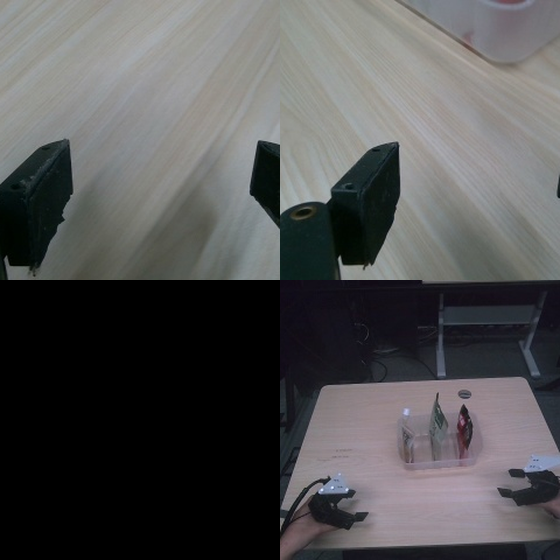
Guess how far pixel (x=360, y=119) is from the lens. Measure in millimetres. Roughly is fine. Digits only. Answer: 179
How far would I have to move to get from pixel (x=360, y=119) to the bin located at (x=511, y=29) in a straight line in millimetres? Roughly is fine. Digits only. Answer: 118
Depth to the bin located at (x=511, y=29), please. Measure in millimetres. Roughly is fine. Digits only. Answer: 161
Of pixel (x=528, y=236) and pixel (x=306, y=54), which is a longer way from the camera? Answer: pixel (x=306, y=54)
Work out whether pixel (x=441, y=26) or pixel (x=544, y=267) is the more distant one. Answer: pixel (x=441, y=26)
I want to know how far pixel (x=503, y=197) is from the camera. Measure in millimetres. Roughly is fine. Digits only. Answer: 131
